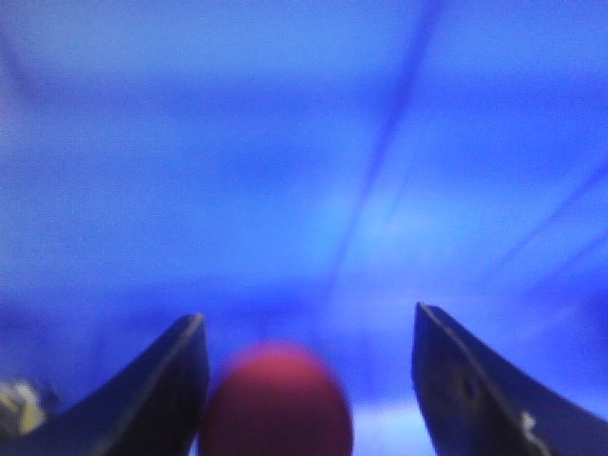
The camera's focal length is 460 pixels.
Can you tell how far the spot at (x=510, y=36) is from the camera?
a. 9 inches
b. 3 inches
c. 2 inches
d. 5 inches

b.

Can you tell how far the spot at (x=162, y=221) is from the camera?
a. 8 inches
b. 5 inches

b.

Can you tell how far the spot at (x=79, y=208) is from the camera?
a. 4 inches
b. 7 inches

a.

